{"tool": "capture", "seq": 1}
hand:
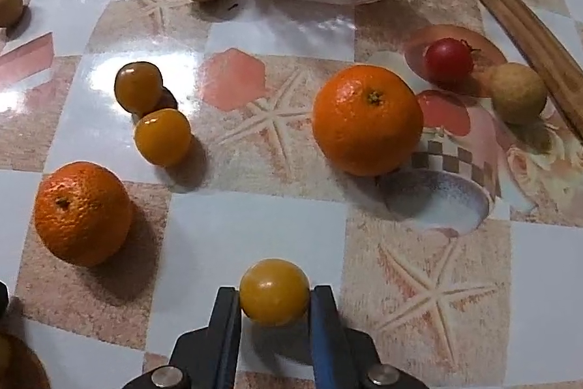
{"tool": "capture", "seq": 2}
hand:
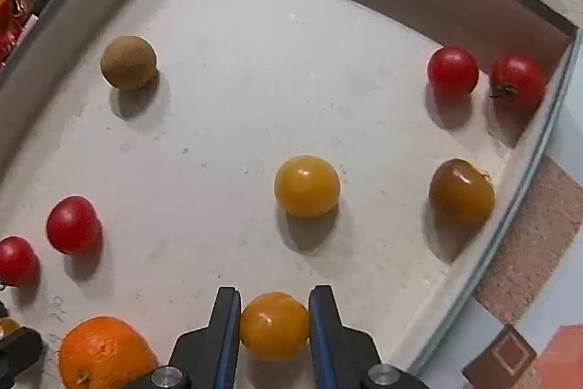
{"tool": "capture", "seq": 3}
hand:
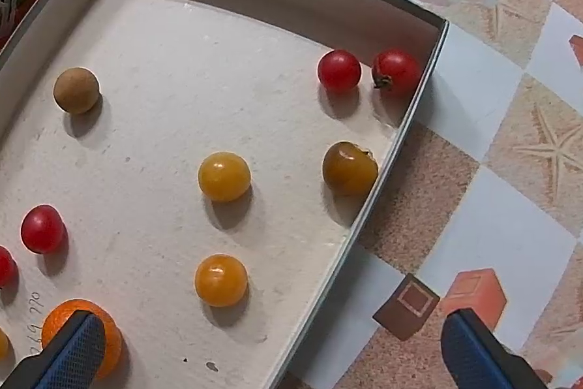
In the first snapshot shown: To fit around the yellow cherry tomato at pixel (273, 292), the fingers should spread 2.0 centimetres.
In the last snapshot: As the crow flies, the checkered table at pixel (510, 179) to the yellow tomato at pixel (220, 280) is 14.1 centimetres.
